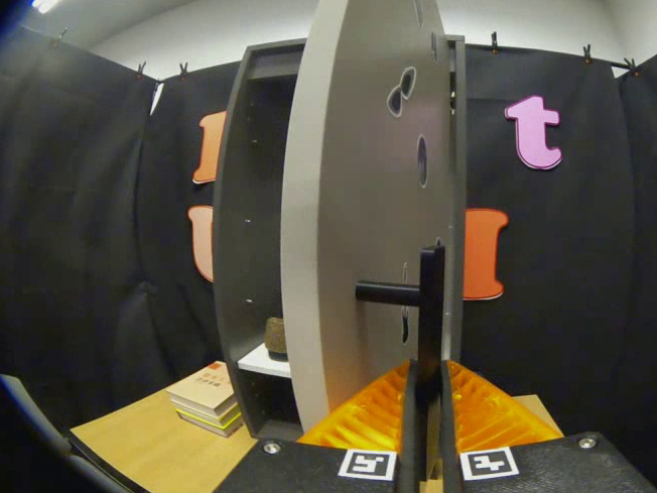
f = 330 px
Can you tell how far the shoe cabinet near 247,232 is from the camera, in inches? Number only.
23.4
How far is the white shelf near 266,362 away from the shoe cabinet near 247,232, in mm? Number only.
260
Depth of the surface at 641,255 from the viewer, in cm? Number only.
62.2
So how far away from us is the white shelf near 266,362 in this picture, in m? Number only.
0.530
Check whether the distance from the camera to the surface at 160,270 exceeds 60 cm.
Yes
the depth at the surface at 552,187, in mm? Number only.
713
